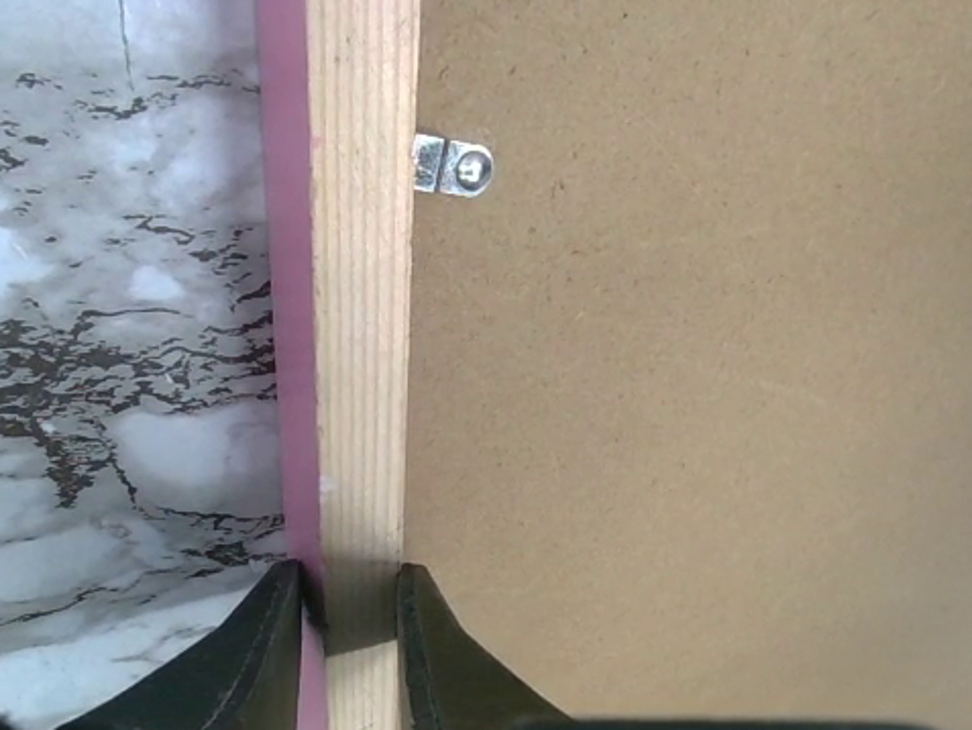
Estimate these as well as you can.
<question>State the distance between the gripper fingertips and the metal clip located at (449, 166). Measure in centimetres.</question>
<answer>7.4 cm.</answer>
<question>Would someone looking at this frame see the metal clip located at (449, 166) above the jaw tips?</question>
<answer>Yes.</answer>
